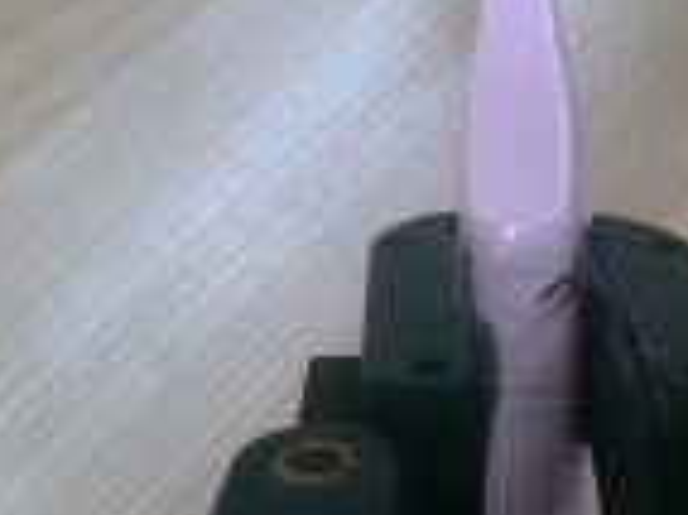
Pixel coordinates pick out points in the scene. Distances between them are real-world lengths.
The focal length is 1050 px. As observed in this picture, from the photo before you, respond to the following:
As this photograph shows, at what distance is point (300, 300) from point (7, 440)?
52 millimetres

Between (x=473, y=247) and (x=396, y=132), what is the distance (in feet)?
0.249

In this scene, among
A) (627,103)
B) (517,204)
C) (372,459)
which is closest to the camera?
(372,459)

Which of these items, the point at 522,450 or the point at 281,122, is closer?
the point at 522,450

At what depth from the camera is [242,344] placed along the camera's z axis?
170 millimetres

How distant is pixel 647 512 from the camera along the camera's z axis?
78mm

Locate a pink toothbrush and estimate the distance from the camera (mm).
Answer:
(512, 55), 99 mm

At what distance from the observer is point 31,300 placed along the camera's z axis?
0.173 metres

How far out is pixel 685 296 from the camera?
0.088 metres

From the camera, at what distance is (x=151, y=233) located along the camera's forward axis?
0.173 m

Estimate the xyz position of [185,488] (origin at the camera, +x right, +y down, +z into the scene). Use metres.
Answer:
(-0.025, 0.037, 0.169)

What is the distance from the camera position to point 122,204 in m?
0.174

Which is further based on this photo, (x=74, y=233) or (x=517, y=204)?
(x=74, y=233)

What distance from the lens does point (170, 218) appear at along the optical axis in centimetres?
17.3

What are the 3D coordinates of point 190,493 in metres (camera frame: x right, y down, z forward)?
(-0.024, 0.038, 0.169)

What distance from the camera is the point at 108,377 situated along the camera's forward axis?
17.1 cm

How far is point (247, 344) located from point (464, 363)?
0.303 feet

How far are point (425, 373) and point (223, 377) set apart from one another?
0.301 ft
